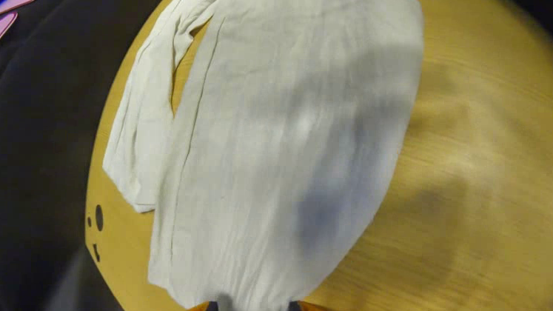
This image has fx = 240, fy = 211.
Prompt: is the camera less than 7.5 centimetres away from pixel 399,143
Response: no

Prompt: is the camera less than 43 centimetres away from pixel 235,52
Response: yes

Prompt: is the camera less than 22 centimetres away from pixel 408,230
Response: yes

